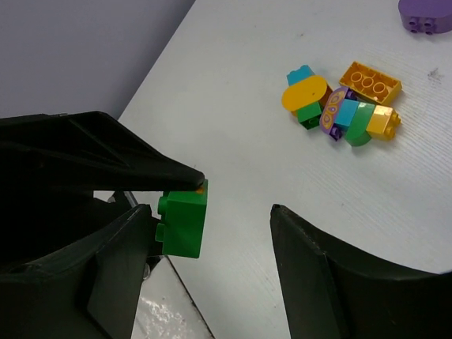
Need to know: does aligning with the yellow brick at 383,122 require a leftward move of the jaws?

no

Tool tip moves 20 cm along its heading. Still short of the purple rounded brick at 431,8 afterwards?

yes

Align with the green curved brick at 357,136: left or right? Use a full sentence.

From the hand's current position, the green curved brick at 357,136 is to the right.

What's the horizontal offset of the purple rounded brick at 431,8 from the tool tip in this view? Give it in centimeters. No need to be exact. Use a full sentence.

Laterally, the purple rounded brick at 431,8 lies away from the gripper tips by 24 cm to the right.

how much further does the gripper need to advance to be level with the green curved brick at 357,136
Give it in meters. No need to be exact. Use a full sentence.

In the pointing direction, the distance still to close between the jaws and the green curved brick at 357,136 is 0.18 m.

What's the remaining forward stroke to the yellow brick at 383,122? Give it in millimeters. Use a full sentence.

Moving straight along its axis, the tool tip reaches the level of the yellow brick at 383,122 after 179 mm.

